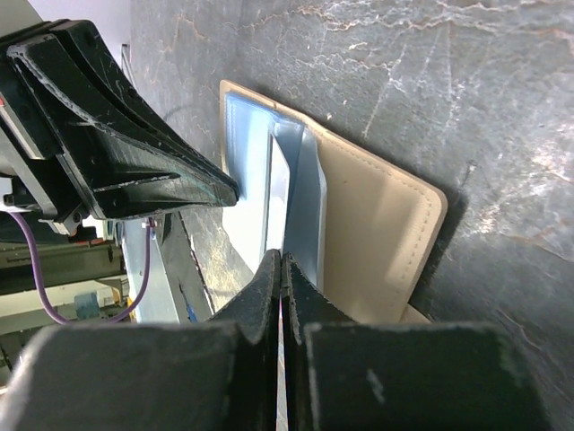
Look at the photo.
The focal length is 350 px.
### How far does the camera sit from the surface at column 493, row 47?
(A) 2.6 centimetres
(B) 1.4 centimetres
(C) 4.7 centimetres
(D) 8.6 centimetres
D

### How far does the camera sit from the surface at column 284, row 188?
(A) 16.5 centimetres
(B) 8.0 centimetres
A

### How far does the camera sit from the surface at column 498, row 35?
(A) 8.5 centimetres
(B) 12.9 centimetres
A

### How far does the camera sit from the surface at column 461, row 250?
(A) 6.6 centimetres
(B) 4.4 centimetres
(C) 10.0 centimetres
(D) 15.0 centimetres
C

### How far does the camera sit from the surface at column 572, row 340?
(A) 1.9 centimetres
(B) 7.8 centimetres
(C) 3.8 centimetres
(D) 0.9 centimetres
B

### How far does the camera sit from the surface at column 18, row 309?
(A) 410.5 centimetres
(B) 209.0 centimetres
A

